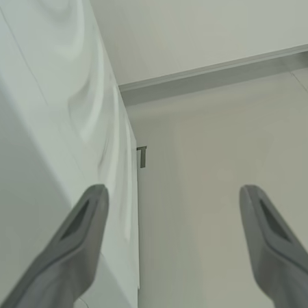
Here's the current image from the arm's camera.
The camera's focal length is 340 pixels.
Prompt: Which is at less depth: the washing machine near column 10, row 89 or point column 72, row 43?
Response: washing machine near column 10, row 89

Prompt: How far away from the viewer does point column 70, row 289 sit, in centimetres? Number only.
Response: 7.9

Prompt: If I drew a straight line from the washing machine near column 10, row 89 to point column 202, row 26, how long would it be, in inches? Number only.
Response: 29.8

